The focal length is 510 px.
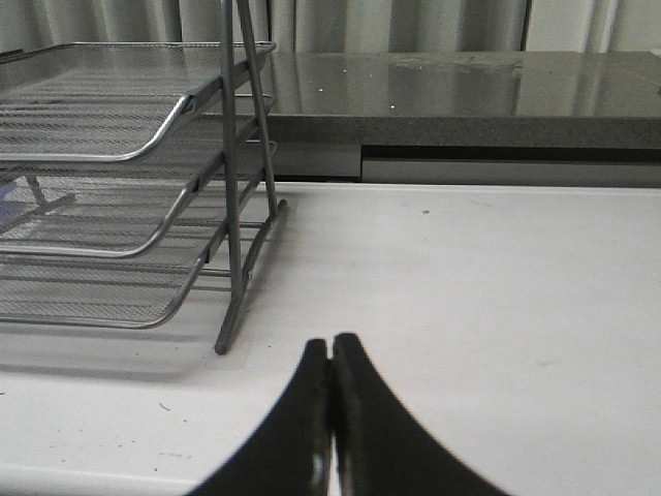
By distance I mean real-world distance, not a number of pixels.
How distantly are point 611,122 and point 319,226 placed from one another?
1.226 feet

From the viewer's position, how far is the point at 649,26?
109.3cm

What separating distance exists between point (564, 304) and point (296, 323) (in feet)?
0.756

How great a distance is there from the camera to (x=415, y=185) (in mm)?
682

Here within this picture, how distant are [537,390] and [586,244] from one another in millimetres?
244

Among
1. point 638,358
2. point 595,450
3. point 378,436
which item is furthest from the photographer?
point 638,358

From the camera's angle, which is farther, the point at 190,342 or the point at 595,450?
the point at 190,342

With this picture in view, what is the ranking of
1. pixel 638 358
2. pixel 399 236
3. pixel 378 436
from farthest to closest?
pixel 399 236, pixel 638 358, pixel 378 436

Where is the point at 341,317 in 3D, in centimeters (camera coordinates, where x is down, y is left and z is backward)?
(6.9, -1.2, -42.9)

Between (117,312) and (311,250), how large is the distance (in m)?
0.196

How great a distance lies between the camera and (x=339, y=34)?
1204 mm

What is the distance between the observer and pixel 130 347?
0.399 metres

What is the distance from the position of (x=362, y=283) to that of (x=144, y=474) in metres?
0.244

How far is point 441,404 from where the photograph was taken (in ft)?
1.123

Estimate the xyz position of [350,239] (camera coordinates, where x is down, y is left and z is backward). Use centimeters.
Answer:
(0.3, -2.6, -55.5)

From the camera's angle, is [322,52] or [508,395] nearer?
[508,395]

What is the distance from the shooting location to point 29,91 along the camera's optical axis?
1.681 ft

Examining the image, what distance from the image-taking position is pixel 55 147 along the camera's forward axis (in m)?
0.341

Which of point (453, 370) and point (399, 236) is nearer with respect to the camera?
point (453, 370)

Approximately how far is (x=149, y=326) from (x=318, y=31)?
99.9 cm

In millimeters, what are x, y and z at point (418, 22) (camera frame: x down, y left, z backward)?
(-498, -214, -1194)

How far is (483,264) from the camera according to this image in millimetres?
503

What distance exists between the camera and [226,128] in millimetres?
395
